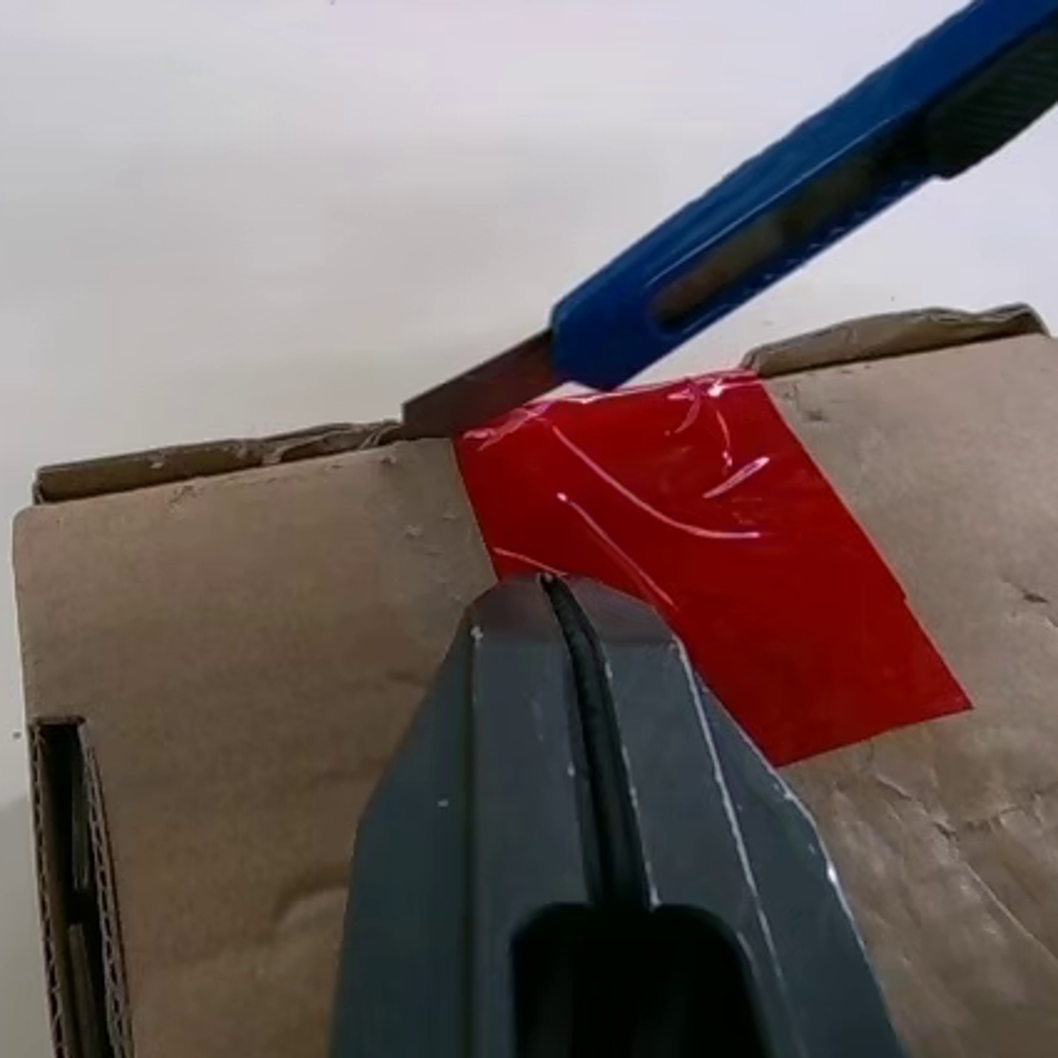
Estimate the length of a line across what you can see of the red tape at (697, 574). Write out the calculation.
Real size ≈ 5.0 cm
Endpoints: (576, 397), (817, 750)
Apparent size = √((817 − 576)² + (750 − 397)²) = 427 px
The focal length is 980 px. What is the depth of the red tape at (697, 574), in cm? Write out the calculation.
Depth = focal length × real size / apparent size = 980 × 5.0 / 427 = 11.5 cm
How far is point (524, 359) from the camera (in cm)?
10.9
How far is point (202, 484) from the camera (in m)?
0.118
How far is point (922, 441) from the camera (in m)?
0.130
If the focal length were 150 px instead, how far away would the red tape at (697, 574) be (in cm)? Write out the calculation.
Depth = focal length × real size / apparent size = 150 × 5.0 / 427 = 1.8 cm
